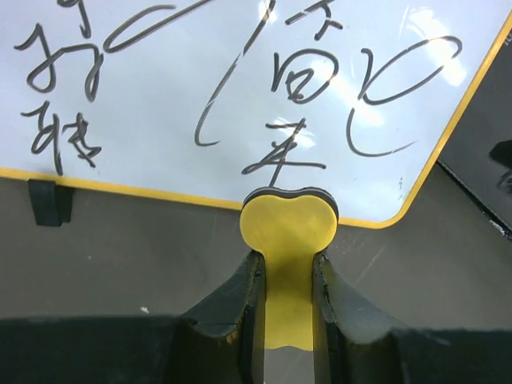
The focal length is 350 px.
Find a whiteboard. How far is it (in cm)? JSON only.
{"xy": [205, 102], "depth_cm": 19.6}
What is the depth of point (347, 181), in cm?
24.2
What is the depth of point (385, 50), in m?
0.194
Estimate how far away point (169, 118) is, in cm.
19.8
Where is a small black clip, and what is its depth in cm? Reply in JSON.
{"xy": [51, 199], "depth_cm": 20.3}
